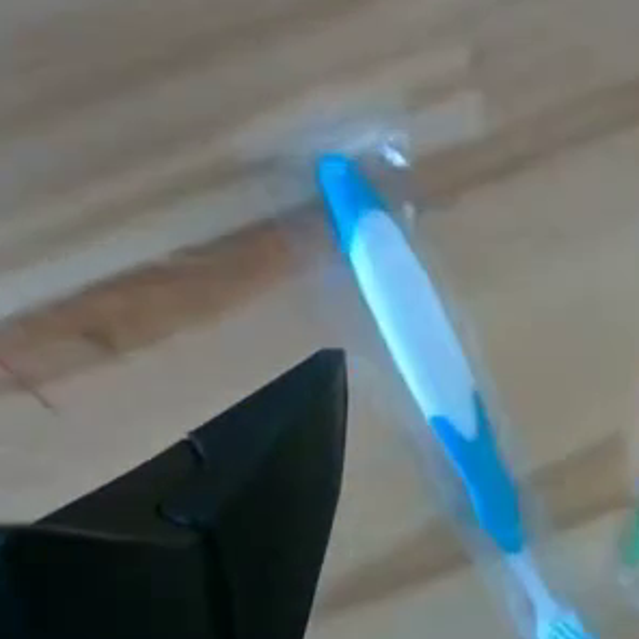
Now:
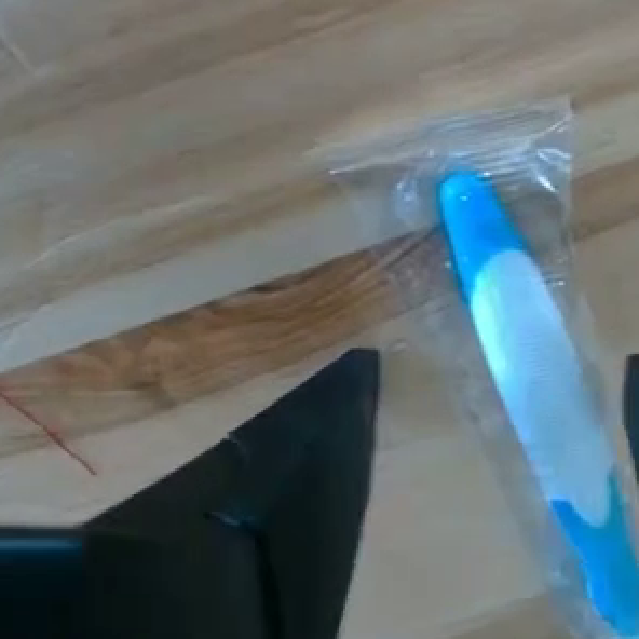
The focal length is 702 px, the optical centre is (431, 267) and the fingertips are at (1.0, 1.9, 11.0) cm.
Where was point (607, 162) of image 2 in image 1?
[438, 149]
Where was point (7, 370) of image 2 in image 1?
out of view
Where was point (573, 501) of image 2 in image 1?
[449, 417]
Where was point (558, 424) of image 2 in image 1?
[427, 352]
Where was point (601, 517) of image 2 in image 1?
[472, 431]
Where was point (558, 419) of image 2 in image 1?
[427, 348]
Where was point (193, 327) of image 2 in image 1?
[135, 285]
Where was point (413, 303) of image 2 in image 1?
[305, 256]
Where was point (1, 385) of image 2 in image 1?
out of view
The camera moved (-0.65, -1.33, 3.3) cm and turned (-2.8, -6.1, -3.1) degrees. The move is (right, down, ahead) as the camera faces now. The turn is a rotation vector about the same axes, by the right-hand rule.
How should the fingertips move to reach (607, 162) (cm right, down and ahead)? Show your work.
In image 1: (438, 149)
Lens distortion: small
With the camera's turn undone = (438, 149) rotated by (2.8, 6.1, 3.1) degrees = (521, 115)
Disparity in x = 521 − 607 = -86 px
Pixels from centre = 521 − 431 = 90 px
Depth = (focal length × move right − pixels from centre × move ahead) / disparity = (702 × (-0.65) − 90 × 3.3) / (-86) = (-456.3 − 297) / (-86) = -753.3 / (-86) = 8.8 cm
Right of the camera = (x − centre x) × depth / focal length = (607 − 431) × 8.8 / 702 = 2.2 cm
Down from the camera = (y − centre y) × depth / focal length = (162 − 267) × 8.8 / 702 = -1.3 cm
Offset = (right, down, depth) − fingertips = (2.2, -1.3, 8.8) − (1.0, 1.9, 11.0) = (1.2, -3.2, -2.2) cm
If I closed now, would that point be between the fingertips? no
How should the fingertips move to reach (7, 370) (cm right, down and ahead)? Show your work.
In image 1: out of view, so can't triangulate
Depth by eye ≈ 9.1 cm
Right of the camera = (x − centre x) × depth / focal length = (7 − 431) × 9.1 / 702 = -5.5 cm
Down from the camera = (y − centre y) × depth / focal length = (370 − 267) × 9.1 / 702 = 1.3 cm
Offset = (right, down, depth) − fingertips = (-5.5, 1.3, 9.1) − (1.0, 1.9, 11.0) = (-6.5, -0.6, -1.9) cm
If I closed now, would that point be between the fingertips? no
